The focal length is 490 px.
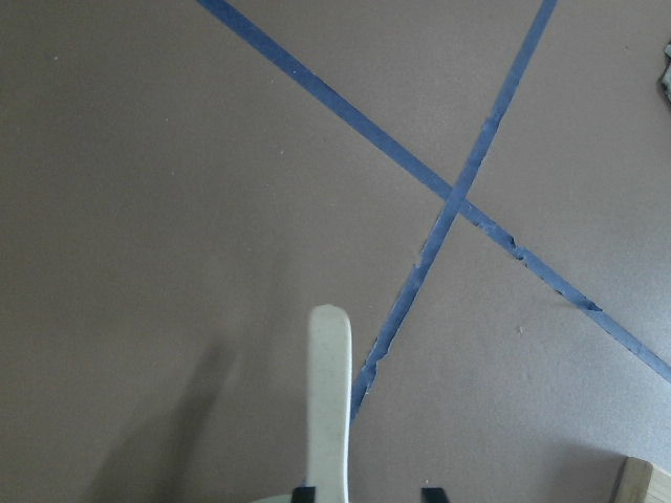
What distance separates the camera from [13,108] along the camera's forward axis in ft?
0.64

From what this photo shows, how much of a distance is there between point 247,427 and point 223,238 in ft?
0.29

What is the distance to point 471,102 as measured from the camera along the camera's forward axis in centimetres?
28.9

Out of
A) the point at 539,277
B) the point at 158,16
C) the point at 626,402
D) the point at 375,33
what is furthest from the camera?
the point at 626,402

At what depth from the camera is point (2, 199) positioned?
19.1 centimetres

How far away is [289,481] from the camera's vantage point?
233mm

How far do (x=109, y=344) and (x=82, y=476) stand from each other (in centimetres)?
5.4

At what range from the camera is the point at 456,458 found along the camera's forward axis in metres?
0.27

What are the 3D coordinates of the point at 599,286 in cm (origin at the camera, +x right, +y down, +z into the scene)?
(17.7, 2.2, 32.7)

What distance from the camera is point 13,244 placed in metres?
0.19

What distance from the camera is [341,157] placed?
0.25 meters

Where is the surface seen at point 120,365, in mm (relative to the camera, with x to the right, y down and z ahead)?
(-91, 47, 206)

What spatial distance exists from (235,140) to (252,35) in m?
0.05

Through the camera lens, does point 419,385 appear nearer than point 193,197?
No

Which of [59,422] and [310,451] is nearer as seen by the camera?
[59,422]

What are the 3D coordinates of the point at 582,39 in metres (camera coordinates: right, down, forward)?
(0.168, -0.147, 0.331)

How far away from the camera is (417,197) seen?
27.1 cm

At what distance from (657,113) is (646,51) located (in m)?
0.05

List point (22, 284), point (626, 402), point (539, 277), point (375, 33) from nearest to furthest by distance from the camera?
point (22, 284), point (375, 33), point (539, 277), point (626, 402)

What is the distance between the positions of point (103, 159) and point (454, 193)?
18.3cm

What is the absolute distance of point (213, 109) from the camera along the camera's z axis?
22.7 cm

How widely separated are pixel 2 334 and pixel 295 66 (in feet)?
0.58

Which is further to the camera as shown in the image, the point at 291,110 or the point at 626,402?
the point at 626,402
